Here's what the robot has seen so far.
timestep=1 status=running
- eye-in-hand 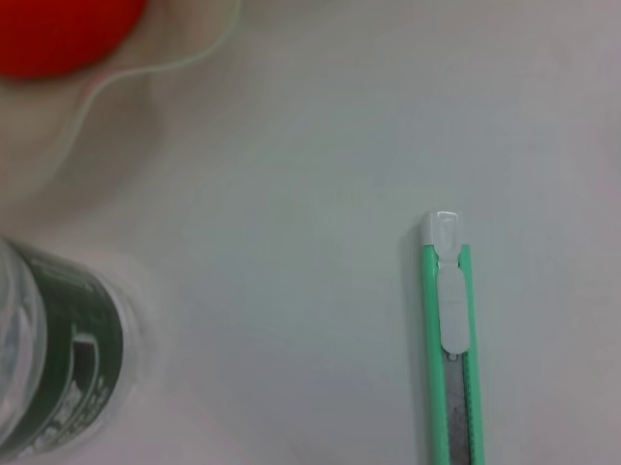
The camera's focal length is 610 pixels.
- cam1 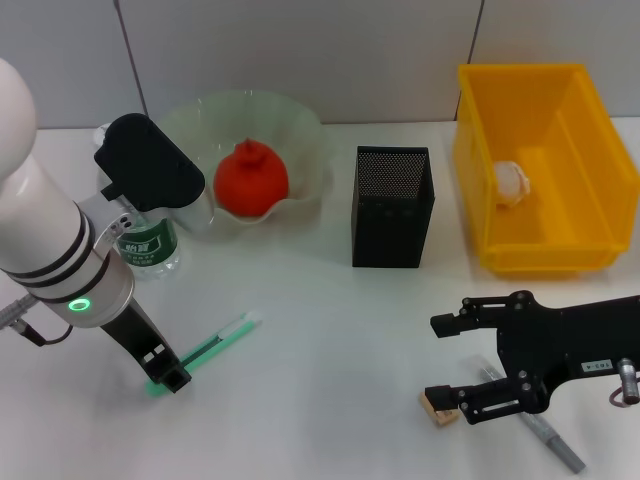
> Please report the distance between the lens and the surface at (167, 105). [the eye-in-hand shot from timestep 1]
23.0 cm
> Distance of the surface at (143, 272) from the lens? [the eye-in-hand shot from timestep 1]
21.6 cm
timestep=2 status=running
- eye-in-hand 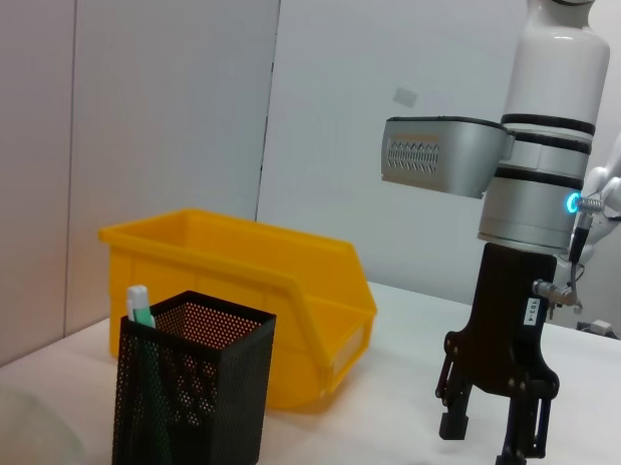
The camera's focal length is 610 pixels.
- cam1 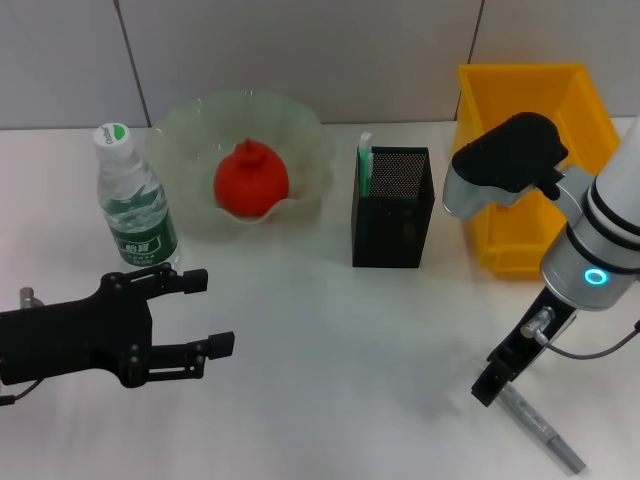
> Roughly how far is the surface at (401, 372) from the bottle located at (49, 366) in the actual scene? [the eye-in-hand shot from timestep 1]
11.5 cm
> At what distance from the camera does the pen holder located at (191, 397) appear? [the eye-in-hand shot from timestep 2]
35.5 cm
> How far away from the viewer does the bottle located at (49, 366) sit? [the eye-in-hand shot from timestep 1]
13.4 cm
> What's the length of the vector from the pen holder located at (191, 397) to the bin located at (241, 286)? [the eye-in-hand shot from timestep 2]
13.1 cm
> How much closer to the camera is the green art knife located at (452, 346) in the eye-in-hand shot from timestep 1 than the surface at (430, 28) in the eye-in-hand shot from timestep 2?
62.4 cm
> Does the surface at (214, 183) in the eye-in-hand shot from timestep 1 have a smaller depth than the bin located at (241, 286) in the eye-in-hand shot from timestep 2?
yes
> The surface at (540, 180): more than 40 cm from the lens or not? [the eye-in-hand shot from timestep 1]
no
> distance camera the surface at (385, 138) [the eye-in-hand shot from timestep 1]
22.5 cm
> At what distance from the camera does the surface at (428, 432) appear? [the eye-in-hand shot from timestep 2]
49.8 cm
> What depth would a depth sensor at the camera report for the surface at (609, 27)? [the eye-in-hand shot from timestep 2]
240.1 cm
